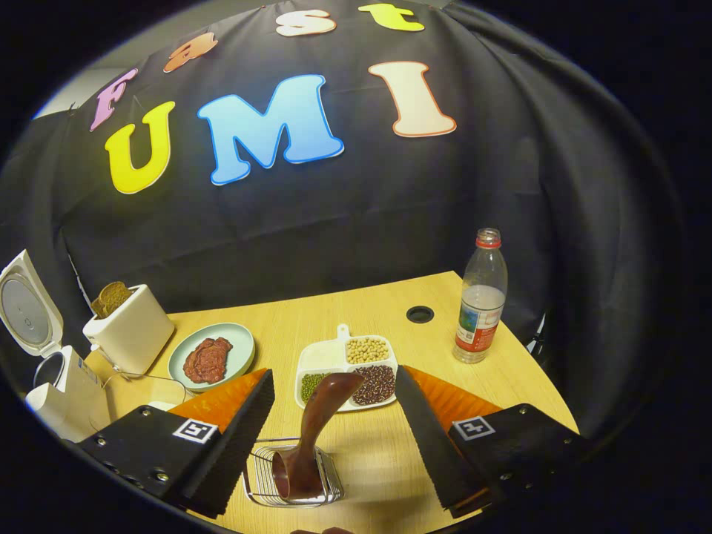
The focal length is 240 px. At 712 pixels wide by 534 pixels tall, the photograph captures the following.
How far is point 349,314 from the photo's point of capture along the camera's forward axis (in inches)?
19.20

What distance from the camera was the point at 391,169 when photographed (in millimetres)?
511

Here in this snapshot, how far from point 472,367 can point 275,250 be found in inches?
20.22

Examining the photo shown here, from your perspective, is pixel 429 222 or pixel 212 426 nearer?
pixel 212 426

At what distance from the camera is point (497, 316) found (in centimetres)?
26.7

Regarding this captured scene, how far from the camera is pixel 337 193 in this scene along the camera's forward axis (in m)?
0.53

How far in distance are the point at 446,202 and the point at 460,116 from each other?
28.0cm

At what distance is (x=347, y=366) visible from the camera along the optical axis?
0.34 meters

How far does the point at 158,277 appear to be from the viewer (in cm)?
55.7

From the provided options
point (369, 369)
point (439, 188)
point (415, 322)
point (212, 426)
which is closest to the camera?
point (212, 426)

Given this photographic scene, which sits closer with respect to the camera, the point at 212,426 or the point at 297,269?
the point at 212,426

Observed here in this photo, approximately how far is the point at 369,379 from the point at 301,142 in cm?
56.0

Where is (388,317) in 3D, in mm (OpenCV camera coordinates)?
(65, 112, 460)

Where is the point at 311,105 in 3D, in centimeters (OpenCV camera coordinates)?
(-9.5, -44.0, 43.9)

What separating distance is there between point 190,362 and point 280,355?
19.5cm

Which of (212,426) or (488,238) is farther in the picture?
(488,238)

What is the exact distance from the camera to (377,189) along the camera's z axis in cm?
52.7

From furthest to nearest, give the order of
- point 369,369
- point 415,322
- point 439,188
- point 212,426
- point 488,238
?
1. point 439,188
2. point 415,322
3. point 369,369
4. point 488,238
5. point 212,426

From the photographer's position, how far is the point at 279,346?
1.366ft

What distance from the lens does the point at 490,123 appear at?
0.45 m

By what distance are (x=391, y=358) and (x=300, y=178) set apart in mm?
464

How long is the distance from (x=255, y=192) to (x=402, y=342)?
1.608 feet

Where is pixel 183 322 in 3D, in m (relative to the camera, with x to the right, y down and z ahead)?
(-0.481, 0.177, 0.524)
